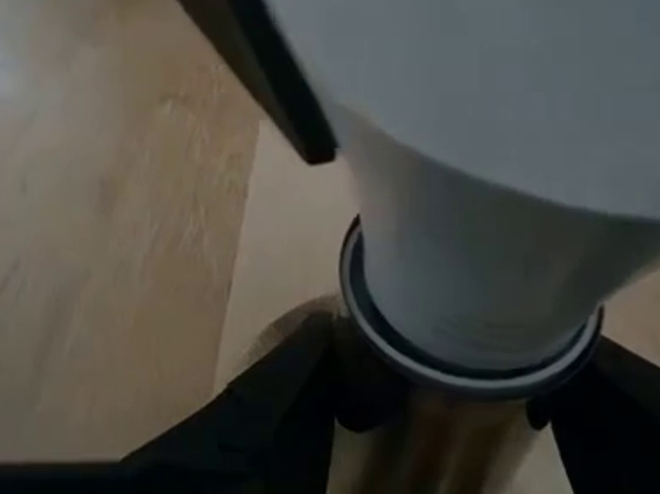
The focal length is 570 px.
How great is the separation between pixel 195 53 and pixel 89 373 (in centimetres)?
15.7

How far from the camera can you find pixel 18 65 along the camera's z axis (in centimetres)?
24.2

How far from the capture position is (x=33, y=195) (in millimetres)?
192

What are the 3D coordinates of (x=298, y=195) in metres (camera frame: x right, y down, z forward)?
(-0.010, -0.018, 0.197)

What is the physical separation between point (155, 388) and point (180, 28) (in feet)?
0.602

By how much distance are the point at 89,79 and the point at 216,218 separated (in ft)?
0.318

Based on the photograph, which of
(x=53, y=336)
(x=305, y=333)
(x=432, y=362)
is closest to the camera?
(x=432, y=362)

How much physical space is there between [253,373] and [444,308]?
0.032 metres

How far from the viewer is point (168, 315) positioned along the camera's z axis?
163mm

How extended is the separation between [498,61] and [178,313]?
13.8cm

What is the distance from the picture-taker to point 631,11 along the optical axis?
0.038m

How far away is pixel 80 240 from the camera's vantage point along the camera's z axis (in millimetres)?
180

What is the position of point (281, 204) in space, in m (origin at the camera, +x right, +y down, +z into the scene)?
(-0.016, -0.014, 0.194)

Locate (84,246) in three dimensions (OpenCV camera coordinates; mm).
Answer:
(-74, 0, 179)

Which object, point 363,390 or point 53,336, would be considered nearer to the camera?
point 363,390

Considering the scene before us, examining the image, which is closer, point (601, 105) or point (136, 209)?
point (601, 105)

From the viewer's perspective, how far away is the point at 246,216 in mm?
190

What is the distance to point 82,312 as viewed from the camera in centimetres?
16.3

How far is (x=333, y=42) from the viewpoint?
0.044 meters

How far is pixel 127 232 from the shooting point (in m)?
0.183

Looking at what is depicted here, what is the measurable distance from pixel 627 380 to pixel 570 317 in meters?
0.021

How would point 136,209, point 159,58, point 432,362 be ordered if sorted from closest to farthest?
point 432,362
point 136,209
point 159,58
